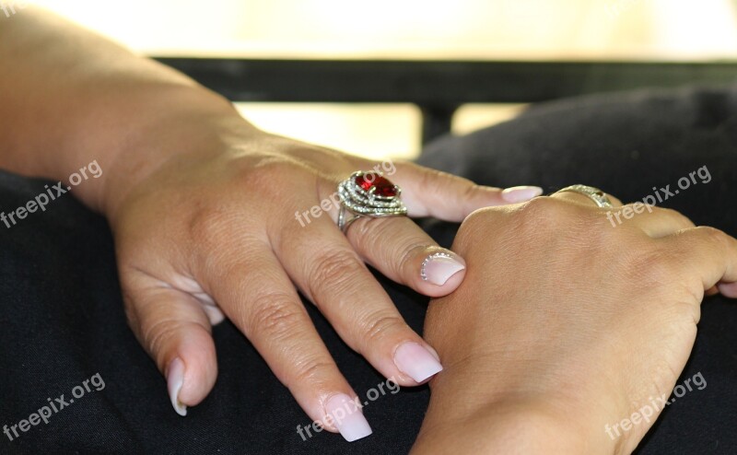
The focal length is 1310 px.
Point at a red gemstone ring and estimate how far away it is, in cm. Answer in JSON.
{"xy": [368, 198], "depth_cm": 45.2}
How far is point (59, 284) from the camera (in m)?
0.438
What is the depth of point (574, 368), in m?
0.385
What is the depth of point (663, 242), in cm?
40.8
